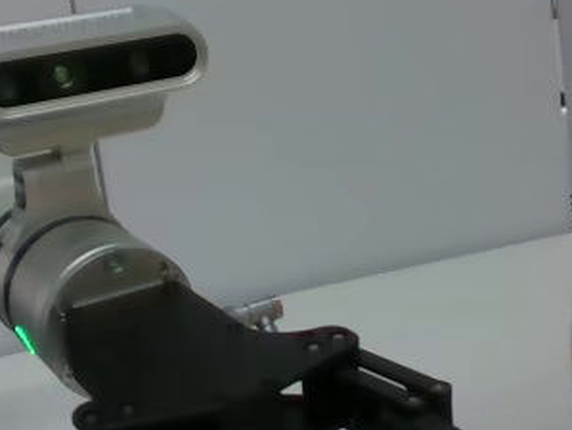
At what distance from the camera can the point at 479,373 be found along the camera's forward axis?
692 mm

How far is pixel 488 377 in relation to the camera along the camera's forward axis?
686 mm

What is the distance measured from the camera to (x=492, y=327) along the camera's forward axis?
0.779m

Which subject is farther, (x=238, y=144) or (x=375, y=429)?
(x=238, y=144)

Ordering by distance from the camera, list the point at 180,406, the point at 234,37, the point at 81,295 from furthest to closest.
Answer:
the point at 234,37 → the point at 81,295 → the point at 180,406

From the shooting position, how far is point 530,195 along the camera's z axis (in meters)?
1.013

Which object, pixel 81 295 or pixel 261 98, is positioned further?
pixel 261 98

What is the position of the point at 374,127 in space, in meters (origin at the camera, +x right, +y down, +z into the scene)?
(0.073, -0.073, 0.956)

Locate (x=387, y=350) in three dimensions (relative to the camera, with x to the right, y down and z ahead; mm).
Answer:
(66, 89, 761)

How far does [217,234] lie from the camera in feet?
3.036

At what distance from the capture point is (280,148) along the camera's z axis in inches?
36.68

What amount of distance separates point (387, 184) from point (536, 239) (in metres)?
0.151

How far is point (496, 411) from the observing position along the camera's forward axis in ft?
2.065

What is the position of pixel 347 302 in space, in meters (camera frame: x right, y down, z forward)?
(0.047, 0.067, 0.887)

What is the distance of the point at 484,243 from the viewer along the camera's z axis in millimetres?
1005

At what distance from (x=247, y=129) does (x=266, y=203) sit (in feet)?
0.207

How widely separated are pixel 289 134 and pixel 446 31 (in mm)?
161

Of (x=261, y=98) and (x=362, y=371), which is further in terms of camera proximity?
(x=261, y=98)

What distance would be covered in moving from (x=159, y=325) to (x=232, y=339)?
29 mm

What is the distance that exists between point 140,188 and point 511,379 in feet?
1.150

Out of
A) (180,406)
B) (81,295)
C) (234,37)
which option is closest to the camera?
(180,406)

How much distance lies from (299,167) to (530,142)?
213 mm

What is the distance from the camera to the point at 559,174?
1019 mm
